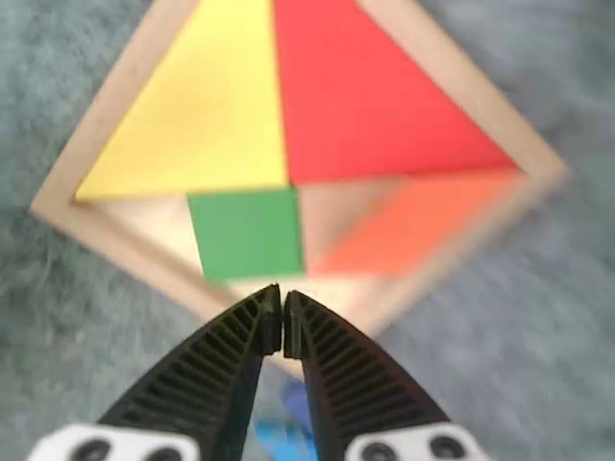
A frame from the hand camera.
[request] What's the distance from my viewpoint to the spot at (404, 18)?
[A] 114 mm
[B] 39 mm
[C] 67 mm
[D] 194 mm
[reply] [A]
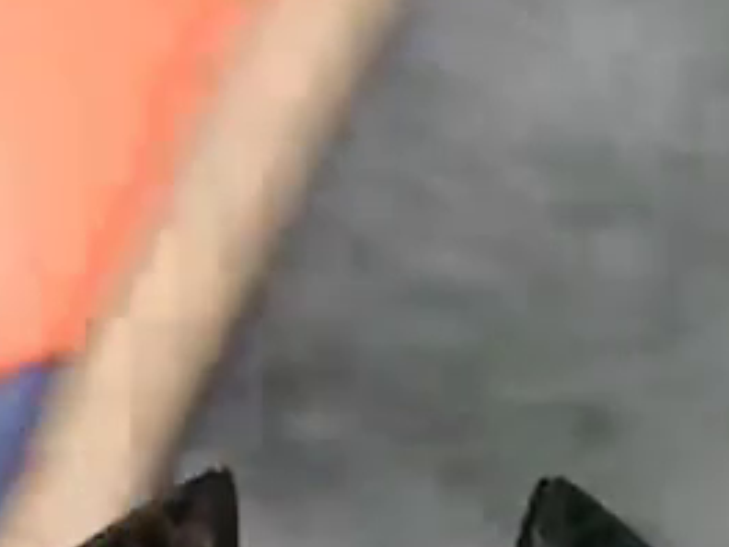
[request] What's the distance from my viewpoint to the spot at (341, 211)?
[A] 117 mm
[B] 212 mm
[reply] [A]
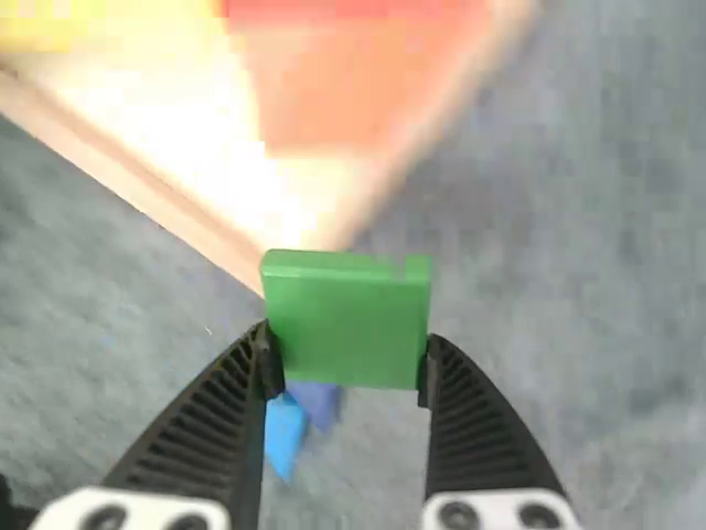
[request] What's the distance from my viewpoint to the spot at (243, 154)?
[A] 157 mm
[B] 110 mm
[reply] [A]
